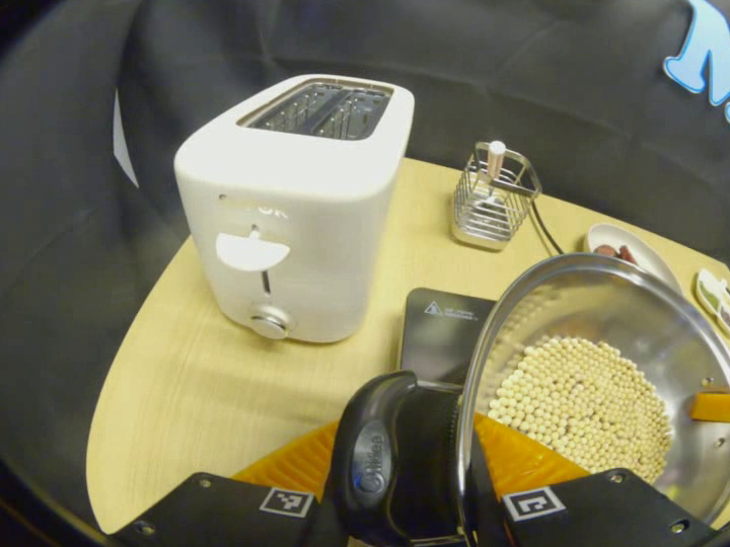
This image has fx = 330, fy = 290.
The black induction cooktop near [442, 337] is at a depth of 22.8 centimeters.
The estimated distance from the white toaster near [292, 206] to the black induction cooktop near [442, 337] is 15.0 centimeters.
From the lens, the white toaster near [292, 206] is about 15.2 centimeters away.
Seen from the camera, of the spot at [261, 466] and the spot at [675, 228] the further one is the spot at [675, 228].
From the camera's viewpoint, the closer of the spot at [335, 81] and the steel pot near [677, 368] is the steel pot near [677, 368].
